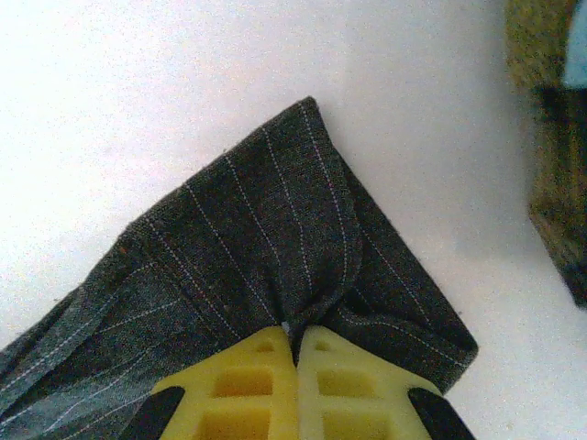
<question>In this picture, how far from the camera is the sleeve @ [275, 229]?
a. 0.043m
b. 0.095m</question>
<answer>b</answer>
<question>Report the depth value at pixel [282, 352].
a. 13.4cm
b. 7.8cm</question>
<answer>b</answer>
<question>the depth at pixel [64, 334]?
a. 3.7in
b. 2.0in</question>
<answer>a</answer>
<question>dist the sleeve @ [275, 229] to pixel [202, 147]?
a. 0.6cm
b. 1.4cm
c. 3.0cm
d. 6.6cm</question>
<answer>c</answer>
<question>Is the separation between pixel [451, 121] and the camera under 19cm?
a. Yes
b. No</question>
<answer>a</answer>
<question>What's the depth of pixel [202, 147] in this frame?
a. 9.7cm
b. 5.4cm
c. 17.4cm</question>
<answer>a</answer>
